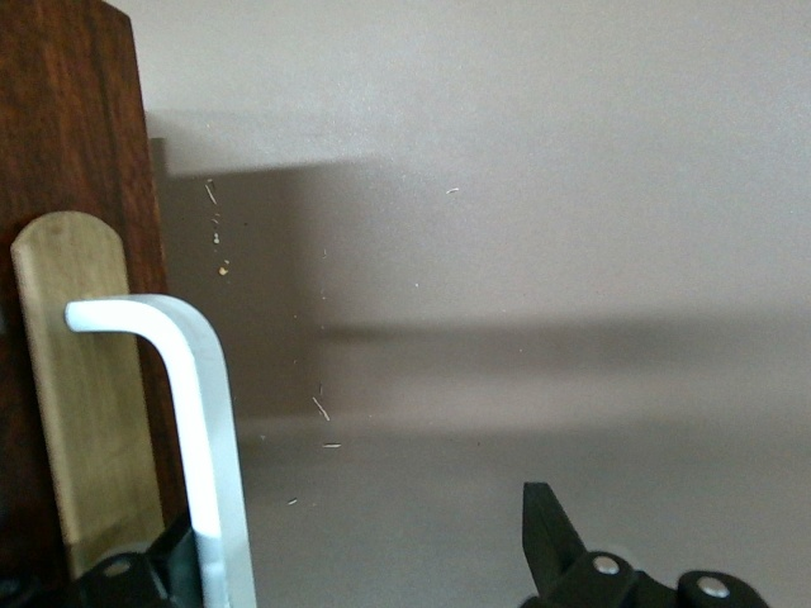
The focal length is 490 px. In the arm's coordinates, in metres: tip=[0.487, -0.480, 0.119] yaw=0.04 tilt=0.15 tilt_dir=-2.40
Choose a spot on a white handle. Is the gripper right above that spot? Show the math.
White handle: pixel (204, 443)
Spot straight below the gripper: (417, 373)
Gap right in the image ≈ -0.031 m
Gap up in the image ≈ 0.040 m (measured parallel to the ground, though from here the point appears below the landing spot)
Image right, in the arm's axes = (cos(yaw), sin(yaw)) = (cos(0.04), sin(0.04)) = (0.999, 0.040)
Image up, in the arm's axes = (-sin(yaw), cos(yaw)) = (-0.040, 0.999)
Move = gap right · image right + gap up · image up = -0.031 · (0.999, 0.040) + 0.040 · (-0.040, 0.999) = (-0.033, 0.039) m
Goal = tip + move = (0.487, -0.480) + (-0.033, 0.039) = (0.454, -0.441) m
Length of the move = √((-0.033)² + 0.039²) = 0.051 m
Lined up (within 0.02 m)? 0.051 ≥ 0.02, so no
